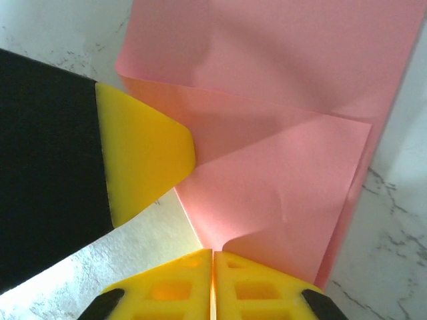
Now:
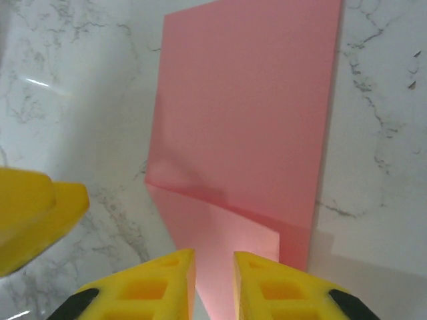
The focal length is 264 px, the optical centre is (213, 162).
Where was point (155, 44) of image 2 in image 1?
out of view
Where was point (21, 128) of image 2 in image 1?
out of view
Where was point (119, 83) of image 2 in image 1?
out of view
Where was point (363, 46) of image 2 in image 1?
out of view
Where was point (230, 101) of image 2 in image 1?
out of view
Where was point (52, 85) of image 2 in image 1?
out of view
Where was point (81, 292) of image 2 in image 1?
on the gripper
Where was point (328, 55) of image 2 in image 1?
out of view
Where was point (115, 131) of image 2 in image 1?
out of view
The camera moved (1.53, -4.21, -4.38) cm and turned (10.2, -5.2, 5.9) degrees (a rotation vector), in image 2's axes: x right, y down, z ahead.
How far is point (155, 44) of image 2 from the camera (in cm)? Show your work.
Match in image 1: out of view, so can't triangulate
Depth by eye ≈ 15.9 cm
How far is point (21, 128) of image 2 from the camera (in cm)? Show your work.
Match in image 1: out of view, so can't triangulate
Depth by eye ≈ 27.4 cm
